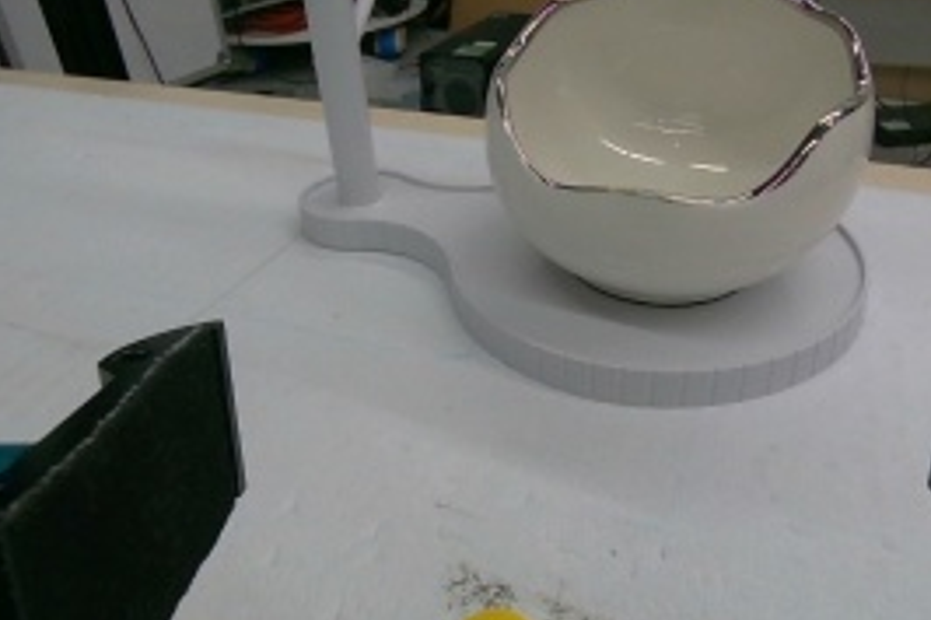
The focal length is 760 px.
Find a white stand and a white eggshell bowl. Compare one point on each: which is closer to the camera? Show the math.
White stand: at (729, 348), depth: about 26.0 cm
White eggshell bowl: at (680, 106), depth: about 32.1 cm
Comparison: 26.0 < 32.1
Closer to the camera: white stand
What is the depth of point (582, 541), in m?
0.212
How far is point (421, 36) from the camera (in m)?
3.057
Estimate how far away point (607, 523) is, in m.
0.217
